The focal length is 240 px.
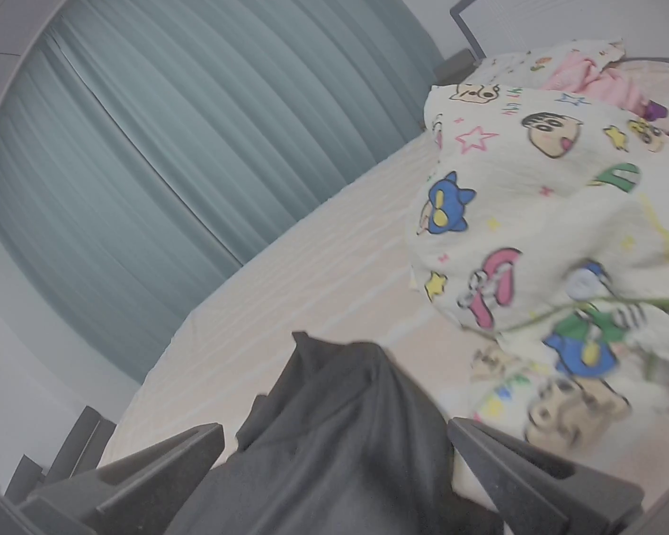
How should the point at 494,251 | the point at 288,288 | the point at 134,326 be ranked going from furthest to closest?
the point at 134,326, the point at 288,288, the point at 494,251

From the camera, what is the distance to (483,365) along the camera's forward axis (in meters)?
0.12

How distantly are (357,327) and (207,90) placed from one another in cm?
152.8

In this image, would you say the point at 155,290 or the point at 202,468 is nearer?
the point at 202,468

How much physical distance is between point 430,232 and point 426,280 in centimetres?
3.8

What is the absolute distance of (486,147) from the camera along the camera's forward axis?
13.4cm

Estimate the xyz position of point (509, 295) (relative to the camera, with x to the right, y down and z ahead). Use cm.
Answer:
(8.7, 1.2, 10.6)

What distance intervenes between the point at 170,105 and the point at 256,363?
5.093 ft

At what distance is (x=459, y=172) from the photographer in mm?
149

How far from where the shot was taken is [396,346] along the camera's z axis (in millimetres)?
190

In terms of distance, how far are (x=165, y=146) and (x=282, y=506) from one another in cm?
166.4

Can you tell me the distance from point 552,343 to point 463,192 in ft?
0.34

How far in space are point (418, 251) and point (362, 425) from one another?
0.13 m

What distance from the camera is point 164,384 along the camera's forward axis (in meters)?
0.51

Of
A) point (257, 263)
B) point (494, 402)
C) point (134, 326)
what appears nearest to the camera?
point (494, 402)

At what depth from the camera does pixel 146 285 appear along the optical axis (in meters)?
1.46

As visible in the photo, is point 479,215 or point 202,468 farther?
point 479,215

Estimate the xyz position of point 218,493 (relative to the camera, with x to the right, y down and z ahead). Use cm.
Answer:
(-9.8, 18.6, 14.0)

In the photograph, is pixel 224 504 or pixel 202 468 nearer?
pixel 202 468

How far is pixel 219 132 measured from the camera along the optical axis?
1206 millimetres

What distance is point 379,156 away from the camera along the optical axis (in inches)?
53.27

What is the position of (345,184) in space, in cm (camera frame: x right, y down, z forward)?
(6.6, -47.5, 138.7)

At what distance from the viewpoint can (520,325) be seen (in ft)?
0.36
